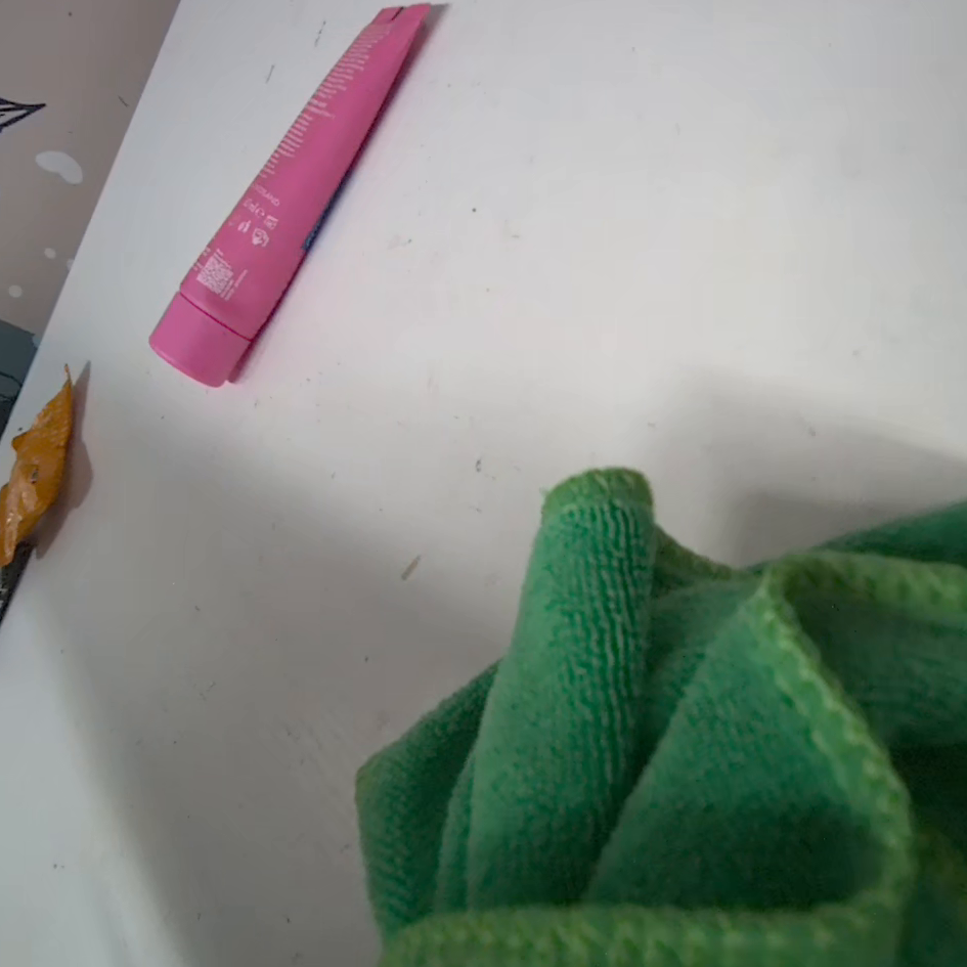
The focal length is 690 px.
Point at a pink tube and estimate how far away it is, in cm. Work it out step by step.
Position in the image: (302, 192)
Endpoints: (183, 372), (403, 6)
Size in pixels = √((403 - 183)² + (372 - 6)²) = 427 px
Physical size ≈ 13.5 cm
Depth = focal length × physical size / size in pixels = 690 × 13.5 / 427 = 21.8 cm
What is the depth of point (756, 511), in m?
0.106
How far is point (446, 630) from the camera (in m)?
0.147
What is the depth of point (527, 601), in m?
0.080
